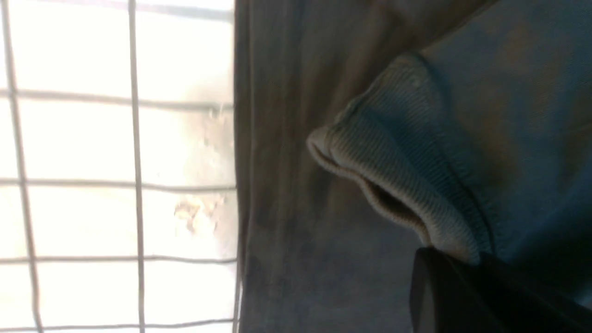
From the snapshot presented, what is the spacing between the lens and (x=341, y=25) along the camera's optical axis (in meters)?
0.175

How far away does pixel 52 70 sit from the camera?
0.566 feet

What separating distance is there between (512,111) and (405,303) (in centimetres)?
11.5

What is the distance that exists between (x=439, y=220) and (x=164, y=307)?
160 mm

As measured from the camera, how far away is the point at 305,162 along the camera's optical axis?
0.193 metres

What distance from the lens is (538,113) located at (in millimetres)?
166

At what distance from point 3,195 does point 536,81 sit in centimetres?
23.0

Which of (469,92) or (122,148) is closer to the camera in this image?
(469,92)

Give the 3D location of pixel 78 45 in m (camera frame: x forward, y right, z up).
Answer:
(0.171, -0.090, 0.052)

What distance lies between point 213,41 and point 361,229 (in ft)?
0.366

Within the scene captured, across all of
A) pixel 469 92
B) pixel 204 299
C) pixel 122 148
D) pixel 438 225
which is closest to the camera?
pixel 438 225

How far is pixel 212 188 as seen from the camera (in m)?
0.200

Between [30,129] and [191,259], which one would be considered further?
[191,259]

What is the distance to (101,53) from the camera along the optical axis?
174 mm

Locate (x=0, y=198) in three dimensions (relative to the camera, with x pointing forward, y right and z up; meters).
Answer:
(0.185, -0.131, -0.012)

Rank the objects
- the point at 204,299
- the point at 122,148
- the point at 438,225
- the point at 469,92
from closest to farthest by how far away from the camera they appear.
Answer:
1. the point at 438,225
2. the point at 469,92
3. the point at 122,148
4. the point at 204,299

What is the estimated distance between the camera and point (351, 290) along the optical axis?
21.9 cm

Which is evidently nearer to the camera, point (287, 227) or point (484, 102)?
point (484, 102)

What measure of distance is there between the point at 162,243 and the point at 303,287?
74 millimetres

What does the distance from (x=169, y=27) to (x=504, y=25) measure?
135 millimetres

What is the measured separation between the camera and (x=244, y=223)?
0.678 feet

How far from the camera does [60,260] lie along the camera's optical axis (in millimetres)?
199

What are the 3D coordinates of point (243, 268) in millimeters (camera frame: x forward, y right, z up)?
(216, -28, -50)
